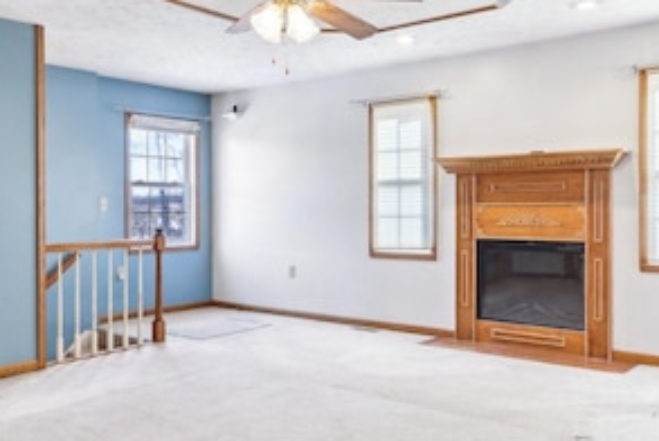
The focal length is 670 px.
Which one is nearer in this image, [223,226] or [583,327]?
[583,327]

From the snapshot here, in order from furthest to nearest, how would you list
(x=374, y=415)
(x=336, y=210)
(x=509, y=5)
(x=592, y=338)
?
(x=336, y=210), (x=592, y=338), (x=509, y=5), (x=374, y=415)

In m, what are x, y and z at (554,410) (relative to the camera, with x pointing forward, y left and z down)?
(3.93, -1.28, 1.09)

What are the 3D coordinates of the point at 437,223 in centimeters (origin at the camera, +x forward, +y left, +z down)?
(614, -96, 3)

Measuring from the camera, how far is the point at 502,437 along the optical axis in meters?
3.45

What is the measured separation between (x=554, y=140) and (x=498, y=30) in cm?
101

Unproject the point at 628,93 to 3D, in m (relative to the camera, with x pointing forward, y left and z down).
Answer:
(5.17, -2.22, -0.95)

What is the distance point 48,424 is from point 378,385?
2.03 metres

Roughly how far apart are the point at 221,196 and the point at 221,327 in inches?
74.1

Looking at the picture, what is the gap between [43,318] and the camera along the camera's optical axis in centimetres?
485

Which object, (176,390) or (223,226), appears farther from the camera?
(223,226)

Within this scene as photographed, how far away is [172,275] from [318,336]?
7.05 ft

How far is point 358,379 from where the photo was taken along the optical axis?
458 centimetres

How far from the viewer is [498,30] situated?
203 inches

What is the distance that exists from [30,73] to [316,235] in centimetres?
324

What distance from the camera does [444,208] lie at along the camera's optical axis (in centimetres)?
610

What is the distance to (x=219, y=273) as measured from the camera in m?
7.81

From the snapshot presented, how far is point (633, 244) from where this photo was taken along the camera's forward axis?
517 centimetres

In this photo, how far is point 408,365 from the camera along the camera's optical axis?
4.99m

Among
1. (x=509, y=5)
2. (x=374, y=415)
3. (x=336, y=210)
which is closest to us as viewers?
(x=374, y=415)

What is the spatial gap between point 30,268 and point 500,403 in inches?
132

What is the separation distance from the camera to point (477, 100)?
5890mm

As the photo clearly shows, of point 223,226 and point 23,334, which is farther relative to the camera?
point 223,226
